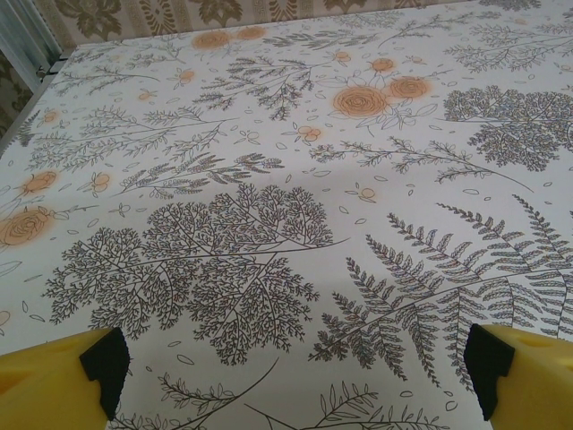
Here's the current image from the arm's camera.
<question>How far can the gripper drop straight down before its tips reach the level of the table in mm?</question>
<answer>63</answer>
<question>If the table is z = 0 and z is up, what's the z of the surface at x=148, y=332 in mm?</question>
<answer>0</answer>
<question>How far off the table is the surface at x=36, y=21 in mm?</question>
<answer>16</answer>
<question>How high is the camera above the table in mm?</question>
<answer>158</answer>
